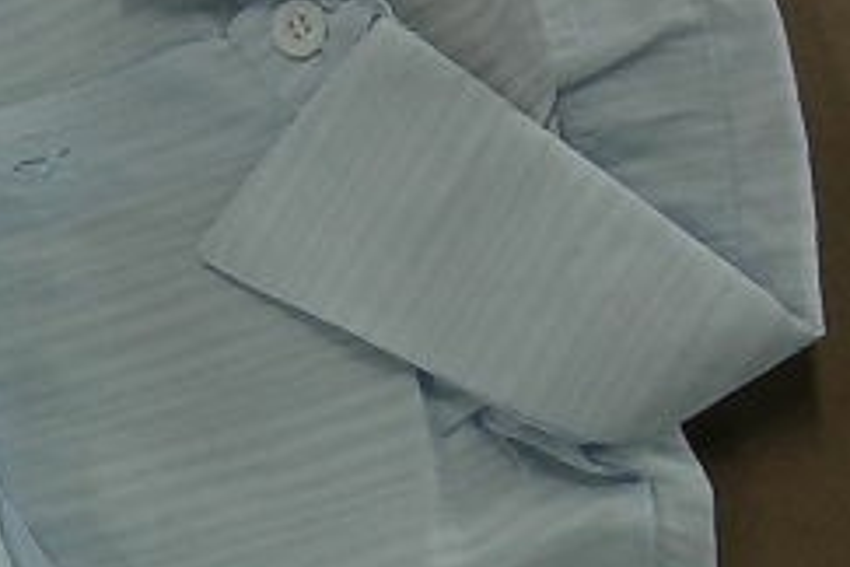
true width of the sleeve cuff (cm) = 5.0
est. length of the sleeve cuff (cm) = 10.0
